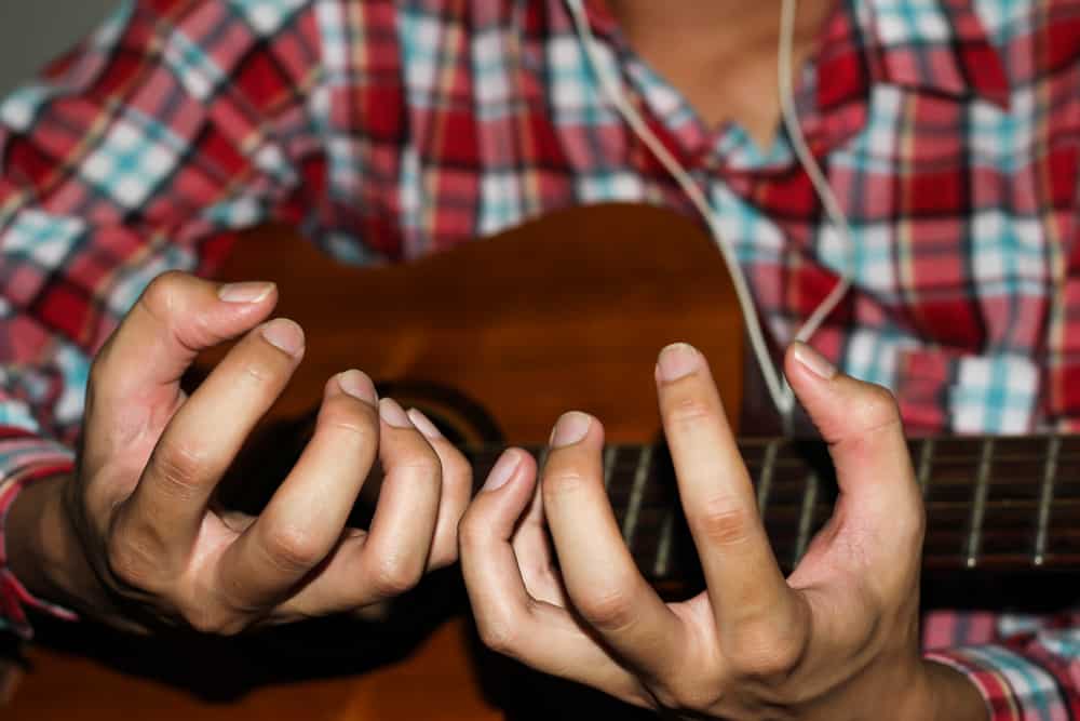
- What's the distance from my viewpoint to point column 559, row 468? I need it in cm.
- 62.3 centimetres
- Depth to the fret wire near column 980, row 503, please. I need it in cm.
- 72.9 centimetres
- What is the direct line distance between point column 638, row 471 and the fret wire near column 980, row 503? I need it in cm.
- 13.8 centimetres
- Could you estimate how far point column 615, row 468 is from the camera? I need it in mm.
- 785 millimetres
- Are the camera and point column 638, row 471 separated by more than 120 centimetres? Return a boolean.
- false
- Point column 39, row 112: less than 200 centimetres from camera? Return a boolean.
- true
